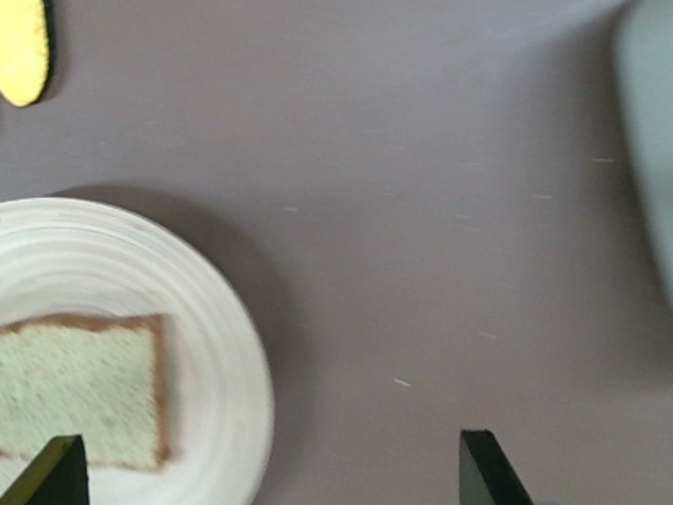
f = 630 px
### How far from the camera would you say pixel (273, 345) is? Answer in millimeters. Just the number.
483

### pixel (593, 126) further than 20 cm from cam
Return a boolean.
true

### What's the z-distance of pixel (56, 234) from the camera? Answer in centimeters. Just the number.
43.8

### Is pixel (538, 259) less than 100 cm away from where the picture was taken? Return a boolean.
true

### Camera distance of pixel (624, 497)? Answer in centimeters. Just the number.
49.4

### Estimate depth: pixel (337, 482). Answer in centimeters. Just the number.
50.1

